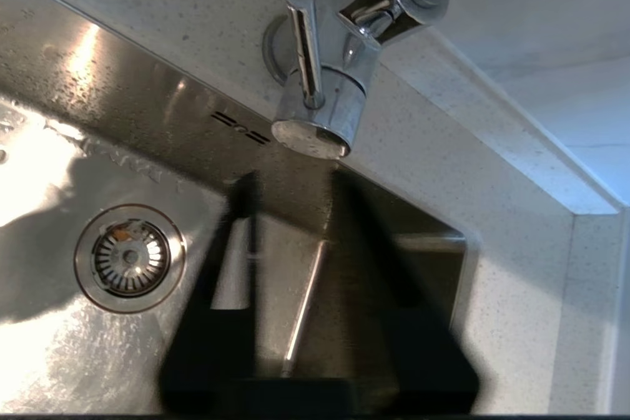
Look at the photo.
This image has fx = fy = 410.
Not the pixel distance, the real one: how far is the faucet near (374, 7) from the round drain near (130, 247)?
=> 35.9 centimeters.
